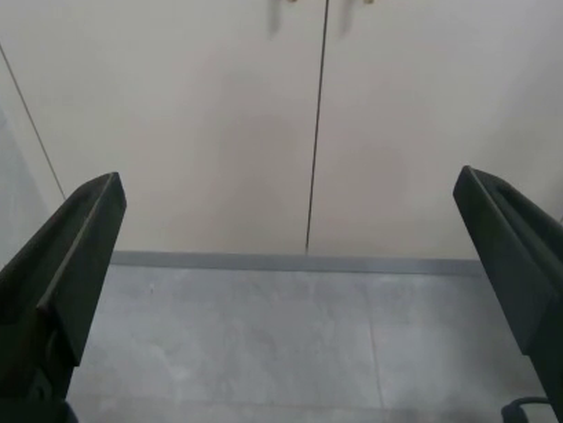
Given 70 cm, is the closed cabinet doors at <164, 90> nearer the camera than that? Yes.
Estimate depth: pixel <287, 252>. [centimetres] Approx. 79.2 cm.
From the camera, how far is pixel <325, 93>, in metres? Approx. 0.567 m.
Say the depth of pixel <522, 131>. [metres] Approx. 0.603 m.
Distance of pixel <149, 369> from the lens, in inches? Approx. 29.6 in.
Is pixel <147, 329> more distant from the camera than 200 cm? No.
